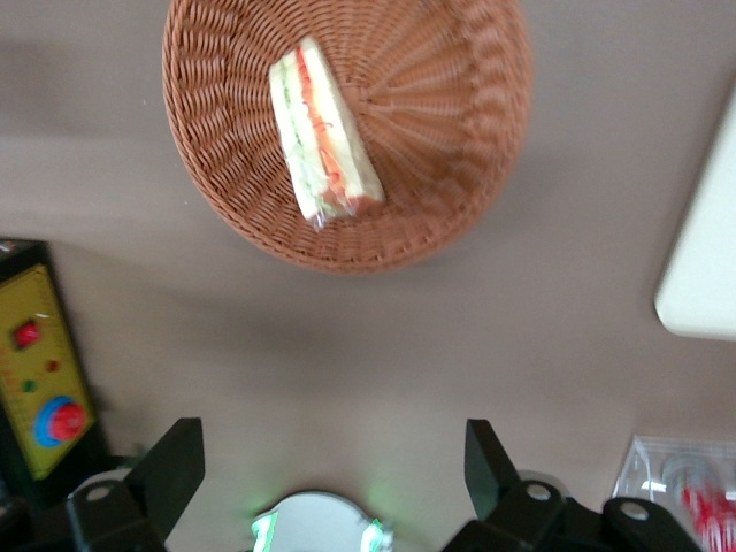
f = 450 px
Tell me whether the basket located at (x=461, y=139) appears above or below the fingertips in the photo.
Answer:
above
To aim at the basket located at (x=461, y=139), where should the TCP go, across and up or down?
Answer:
3.8 inches to the right, 5.5 inches up
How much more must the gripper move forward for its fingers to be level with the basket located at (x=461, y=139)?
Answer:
10.4 inches
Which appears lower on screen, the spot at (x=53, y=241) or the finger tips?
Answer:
the finger tips
